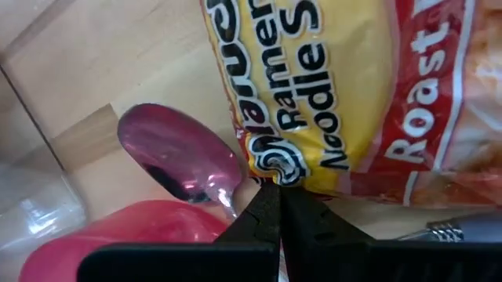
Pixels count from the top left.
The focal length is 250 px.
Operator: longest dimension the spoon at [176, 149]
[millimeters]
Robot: About 55 millimeters.
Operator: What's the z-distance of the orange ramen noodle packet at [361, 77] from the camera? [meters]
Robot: About 0.075 meters.
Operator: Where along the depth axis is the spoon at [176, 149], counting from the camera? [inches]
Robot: About 3.9 inches.
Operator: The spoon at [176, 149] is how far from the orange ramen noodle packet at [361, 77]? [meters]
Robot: About 0.071 meters.
